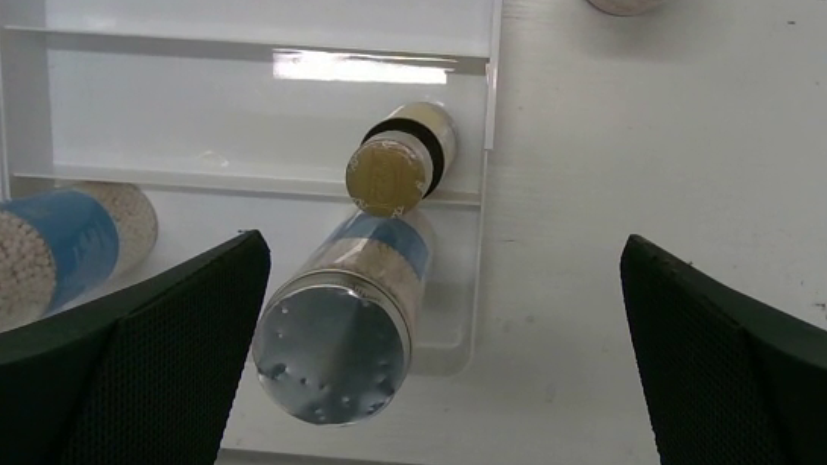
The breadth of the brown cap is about 2.7cm.
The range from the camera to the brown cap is 20.6cm.
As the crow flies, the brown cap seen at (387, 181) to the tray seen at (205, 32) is 20.6cm.
